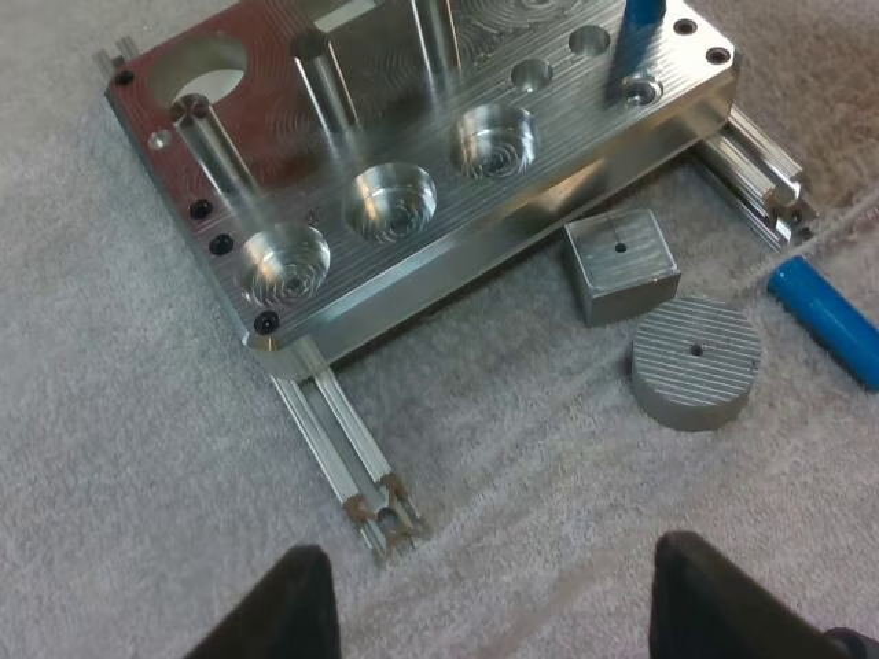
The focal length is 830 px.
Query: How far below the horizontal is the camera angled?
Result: 61°
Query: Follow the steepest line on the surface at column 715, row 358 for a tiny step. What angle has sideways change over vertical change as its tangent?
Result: 89°
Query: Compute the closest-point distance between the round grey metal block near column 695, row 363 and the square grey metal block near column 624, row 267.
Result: 1.0 centimetres
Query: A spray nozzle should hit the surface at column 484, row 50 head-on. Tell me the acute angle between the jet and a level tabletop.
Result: 89°
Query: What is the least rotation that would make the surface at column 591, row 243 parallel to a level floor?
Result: 2°
